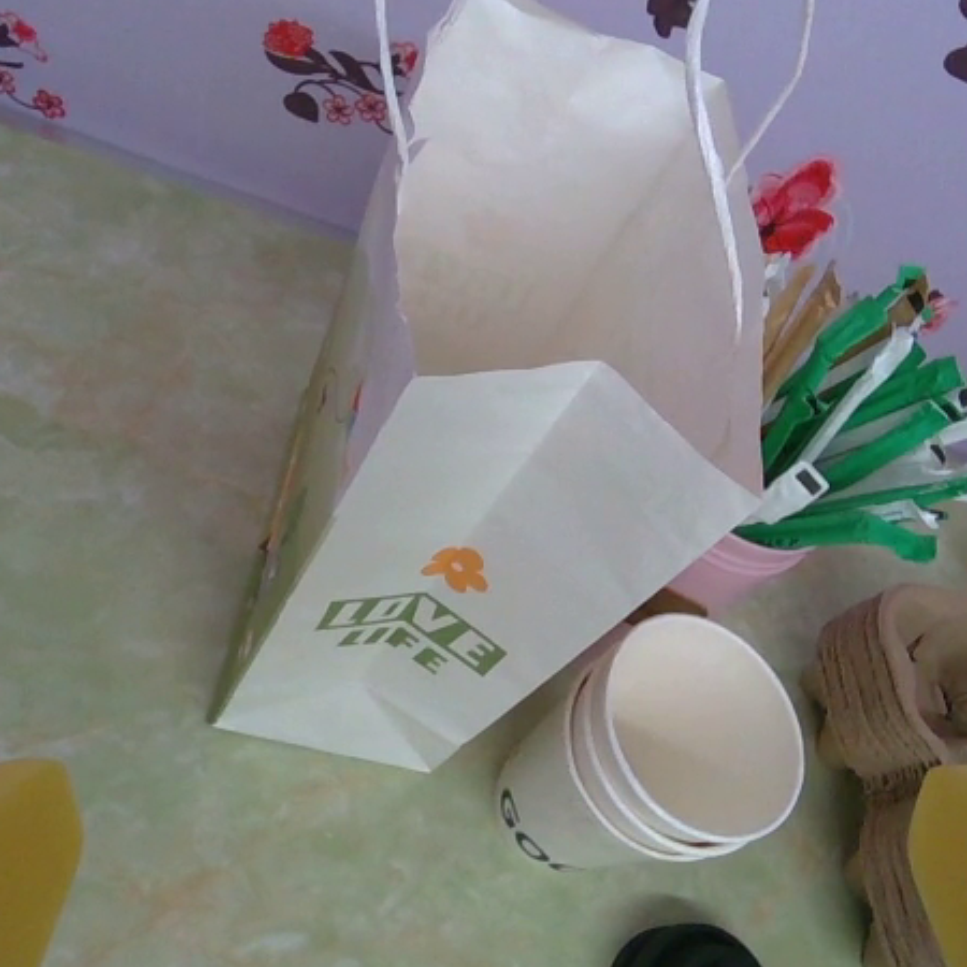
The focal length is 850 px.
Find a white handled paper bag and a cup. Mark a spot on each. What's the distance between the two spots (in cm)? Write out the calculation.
White handled paper bag: pixel (529, 435), depth: about 23.4 cm
Cup: pixel (690, 714), depth: about 37.6 cm
Difference across the image: about 14.0 cm
Depth difference = 37.6 - 23.4 = 14.2 cm
Straight-line distance = sqrt(difference across the image^2 + depth difference^2) = sqrt(14.0^2 + 14.2^2) = 19.9 cm
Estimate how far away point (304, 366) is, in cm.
51.9
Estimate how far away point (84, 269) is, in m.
0.497
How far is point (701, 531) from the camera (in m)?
0.227
